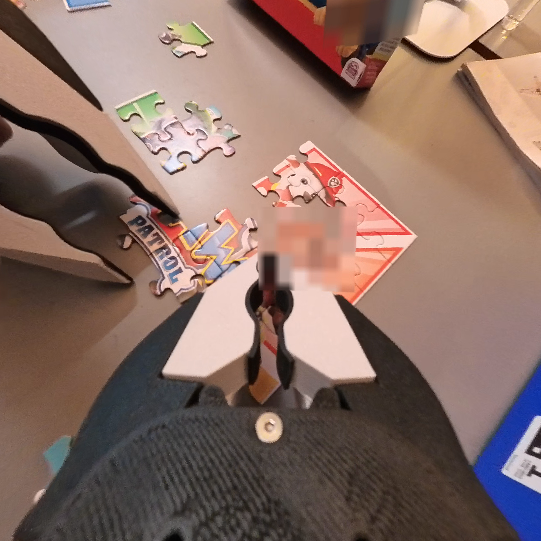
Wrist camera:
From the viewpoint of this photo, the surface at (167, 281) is 15.0 centimeters away.
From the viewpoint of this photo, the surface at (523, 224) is 18.9 centimeters away.
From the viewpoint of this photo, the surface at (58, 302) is 14.0 centimeters away.
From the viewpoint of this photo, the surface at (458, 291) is 16.6 centimeters away.
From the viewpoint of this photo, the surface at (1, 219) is 9.7 centimeters away.
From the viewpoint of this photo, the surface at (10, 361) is 12.9 centimeters away.
